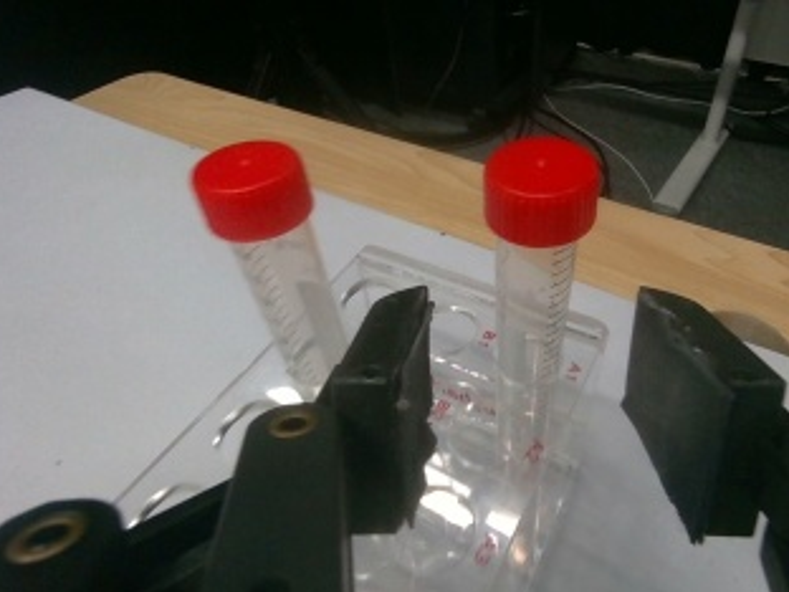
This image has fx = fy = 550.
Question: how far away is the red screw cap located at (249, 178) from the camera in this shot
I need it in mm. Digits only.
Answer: 99

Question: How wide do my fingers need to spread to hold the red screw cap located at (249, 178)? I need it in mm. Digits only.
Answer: 19

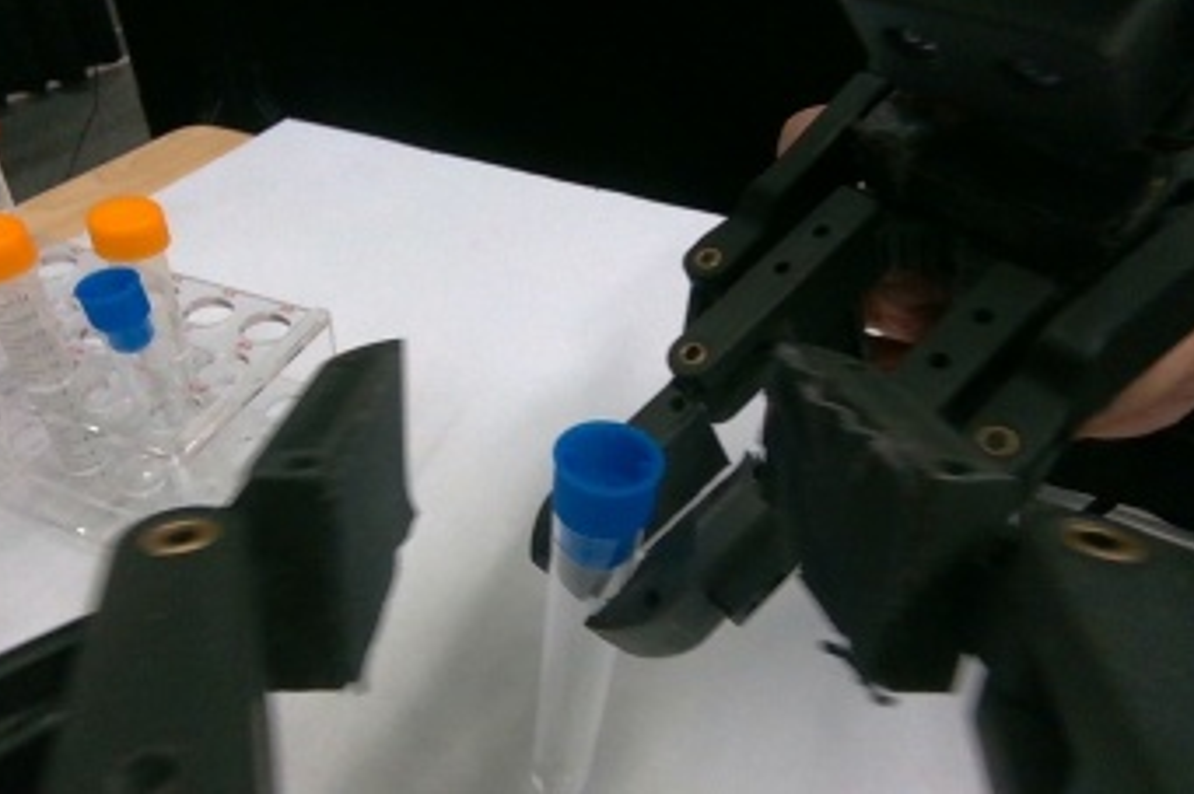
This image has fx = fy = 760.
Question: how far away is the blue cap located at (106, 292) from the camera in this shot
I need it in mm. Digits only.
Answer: 198

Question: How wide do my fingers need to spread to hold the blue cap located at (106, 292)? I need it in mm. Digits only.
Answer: 15

